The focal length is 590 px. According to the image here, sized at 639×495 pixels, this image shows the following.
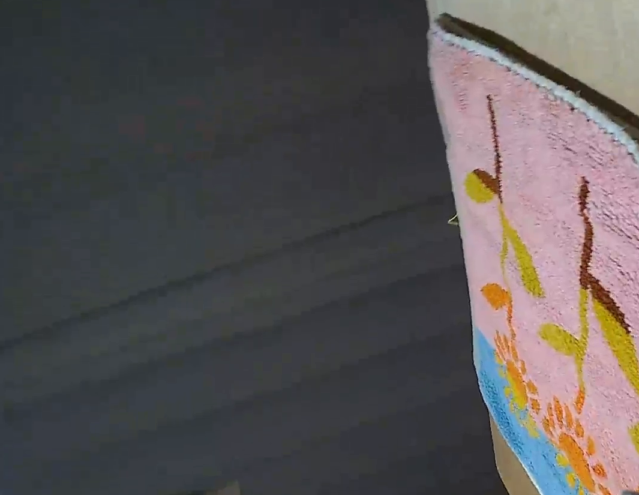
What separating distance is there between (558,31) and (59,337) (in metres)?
1.075

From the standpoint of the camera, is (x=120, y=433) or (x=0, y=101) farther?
(x=120, y=433)

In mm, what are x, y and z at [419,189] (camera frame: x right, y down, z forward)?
(177, -112, 1078)

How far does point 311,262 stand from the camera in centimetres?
112.0

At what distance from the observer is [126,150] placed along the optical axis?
965 mm

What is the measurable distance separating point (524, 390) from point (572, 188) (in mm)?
226

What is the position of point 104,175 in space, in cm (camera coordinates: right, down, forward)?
(-34.3, -11.6, 97.7)

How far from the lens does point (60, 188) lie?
97.4cm

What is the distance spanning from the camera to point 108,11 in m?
0.858

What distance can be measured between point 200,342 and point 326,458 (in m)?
0.472

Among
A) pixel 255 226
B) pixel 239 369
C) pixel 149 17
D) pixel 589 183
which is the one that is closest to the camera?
pixel 589 183

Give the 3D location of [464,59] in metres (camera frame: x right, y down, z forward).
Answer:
(0.078, -0.107, 0.326)

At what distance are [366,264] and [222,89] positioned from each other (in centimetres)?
40.9

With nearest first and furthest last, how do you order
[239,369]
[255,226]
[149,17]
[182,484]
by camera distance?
[149,17]
[255,226]
[239,369]
[182,484]

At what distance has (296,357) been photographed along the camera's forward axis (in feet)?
4.023

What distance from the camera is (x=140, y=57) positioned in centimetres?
89.7

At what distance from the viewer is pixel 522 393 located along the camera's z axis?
435 mm

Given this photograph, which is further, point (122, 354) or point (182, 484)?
point (182, 484)

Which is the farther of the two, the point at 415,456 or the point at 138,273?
the point at 415,456

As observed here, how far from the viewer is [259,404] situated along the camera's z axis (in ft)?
4.173

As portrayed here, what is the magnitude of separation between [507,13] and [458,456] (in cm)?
140.9

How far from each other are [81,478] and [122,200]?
688mm

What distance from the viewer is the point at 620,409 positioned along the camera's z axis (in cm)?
26.9
